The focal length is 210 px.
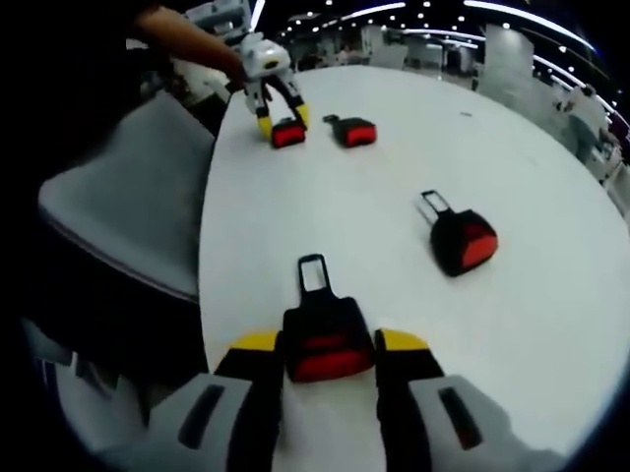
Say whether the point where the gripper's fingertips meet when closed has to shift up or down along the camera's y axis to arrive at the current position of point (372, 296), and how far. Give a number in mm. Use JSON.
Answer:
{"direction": "up", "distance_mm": 21}

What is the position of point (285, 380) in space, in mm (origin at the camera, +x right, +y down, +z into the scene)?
(-24, 93, 114)

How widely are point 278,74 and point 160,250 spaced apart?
33.3 cm

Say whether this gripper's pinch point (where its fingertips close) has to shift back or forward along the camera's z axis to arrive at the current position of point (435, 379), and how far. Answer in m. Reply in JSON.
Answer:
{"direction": "back", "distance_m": 0.070}

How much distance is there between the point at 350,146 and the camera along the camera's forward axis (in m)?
0.27

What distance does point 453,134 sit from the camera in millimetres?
301

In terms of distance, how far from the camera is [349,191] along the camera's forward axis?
0.718ft

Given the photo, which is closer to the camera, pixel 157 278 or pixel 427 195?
pixel 157 278

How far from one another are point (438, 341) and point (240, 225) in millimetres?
208

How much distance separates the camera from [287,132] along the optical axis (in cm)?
28.8

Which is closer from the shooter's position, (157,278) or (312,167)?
(157,278)

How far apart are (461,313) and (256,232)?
0.20m

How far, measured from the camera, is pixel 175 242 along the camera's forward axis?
0.635ft

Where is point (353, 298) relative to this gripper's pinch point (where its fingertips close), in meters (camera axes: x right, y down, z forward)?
(0.019, -0.020, 0.020)

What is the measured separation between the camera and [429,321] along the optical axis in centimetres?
12.6

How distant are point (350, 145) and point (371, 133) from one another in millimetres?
36

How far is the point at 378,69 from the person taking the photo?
104.9 centimetres

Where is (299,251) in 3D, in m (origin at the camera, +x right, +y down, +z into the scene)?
(-0.019, 0.009, 0.177)

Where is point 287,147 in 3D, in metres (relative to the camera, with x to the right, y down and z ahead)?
(-0.054, -0.147, 0.305)

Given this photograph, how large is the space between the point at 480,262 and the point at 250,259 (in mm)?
197

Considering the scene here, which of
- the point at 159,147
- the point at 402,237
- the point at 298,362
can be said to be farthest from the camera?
the point at 159,147

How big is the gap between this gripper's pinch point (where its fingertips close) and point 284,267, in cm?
6.8

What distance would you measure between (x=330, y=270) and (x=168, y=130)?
380mm

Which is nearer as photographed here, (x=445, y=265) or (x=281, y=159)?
(x=445, y=265)

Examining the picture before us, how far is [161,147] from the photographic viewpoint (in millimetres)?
232

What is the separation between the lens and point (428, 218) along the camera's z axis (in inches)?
7.20

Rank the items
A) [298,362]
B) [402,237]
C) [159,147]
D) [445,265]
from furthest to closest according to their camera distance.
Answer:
[159,147] → [402,237] → [445,265] → [298,362]
